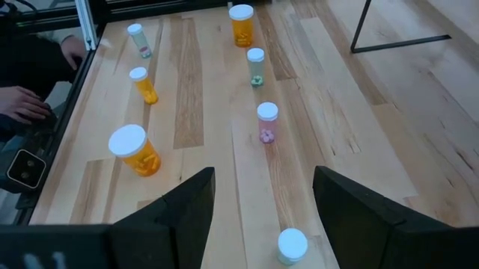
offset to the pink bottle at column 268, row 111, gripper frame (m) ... right 0.021; down 0.025; forward 0.206
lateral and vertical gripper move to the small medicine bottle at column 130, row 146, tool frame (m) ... left 0.146; down 0.059
